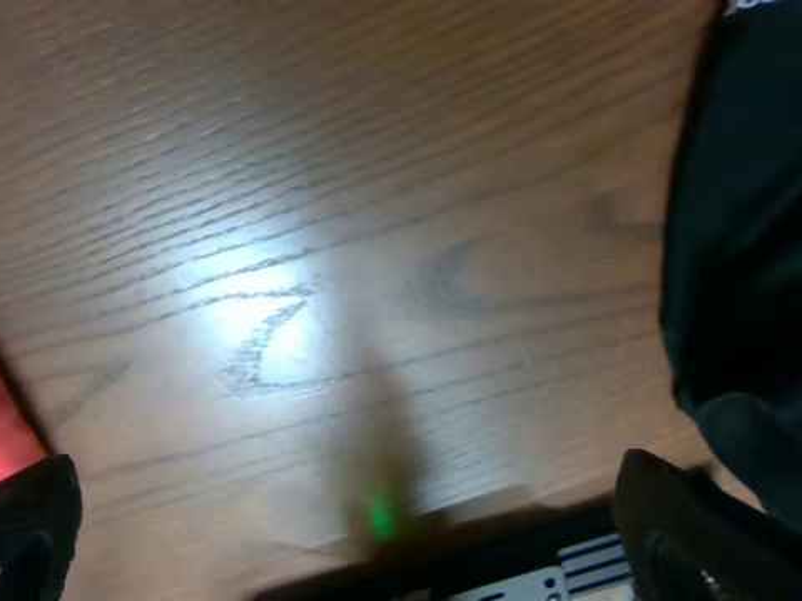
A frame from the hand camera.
Question: Along the approach axis, how far is the black garment located at x=772, y=269 ahead of the jaws? Use cm. A rough figure will do. Return JSON.
Answer: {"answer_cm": 13}

Question: does the gripper need to shift right to line up with the black garment located at x=772, y=269
Return JSON.
Answer: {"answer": true}

